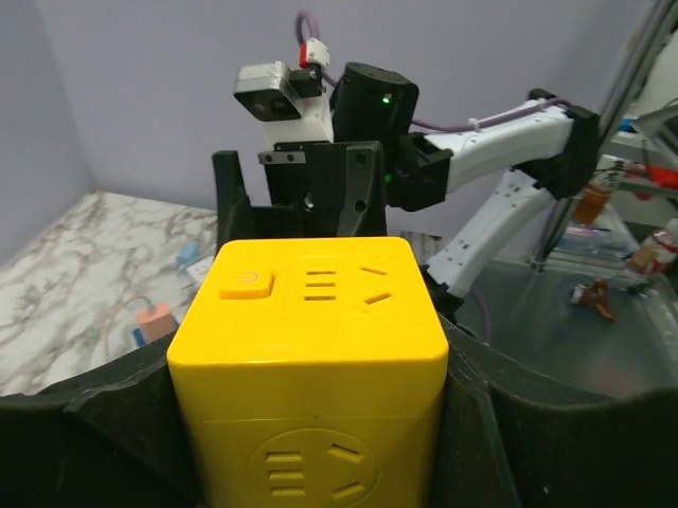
Quick check: how far is the spot at pixel (x=252, y=97) from the spot at pixel (x=483, y=52) (cm)?
54.8
what is distance of the spot at pixel (x=215, y=450) to the camera
In cm, please.
9.3
Please report the distance between the lens and the spot at pixel (x=483, y=52). In cm, please.
69.2
Farther one, the spot at pixel (x=332, y=272) or the spot at pixel (x=2, y=395)?
spot at pixel (x=2, y=395)
